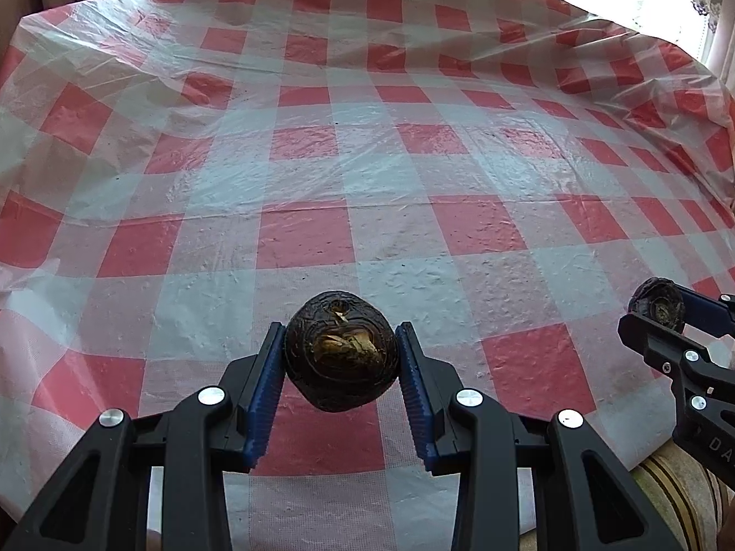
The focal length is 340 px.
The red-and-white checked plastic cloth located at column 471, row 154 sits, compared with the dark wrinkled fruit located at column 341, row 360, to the right in the photo.
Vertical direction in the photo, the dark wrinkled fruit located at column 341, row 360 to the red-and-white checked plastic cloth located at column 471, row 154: up.
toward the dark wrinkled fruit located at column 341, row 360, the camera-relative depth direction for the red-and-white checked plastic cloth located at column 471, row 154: closer
